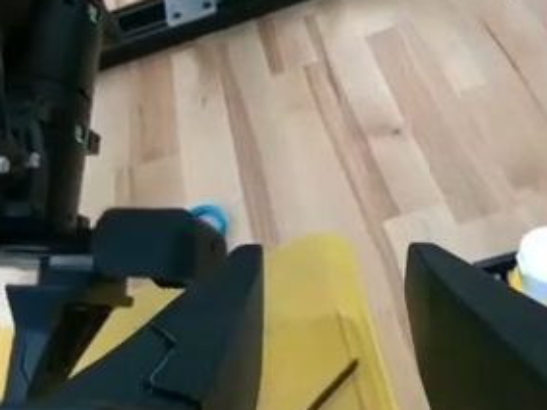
* **pixel (x=145, y=85) vs pixel (x=353, y=283) farther:** pixel (x=145, y=85)
* **depth at pixel (x=372, y=210):** 16.5 inches
* **dist pixel (x=372, y=210) to pixel (x=145, y=85):** 10.6 inches
* **more distant: pixel (x=216, y=287) or pixel (x=374, y=197):** pixel (x=374, y=197)
* **depth at pixel (x=370, y=307):** 14.9 inches
* **pixel (x=332, y=270) depth value:** 13.5 inches
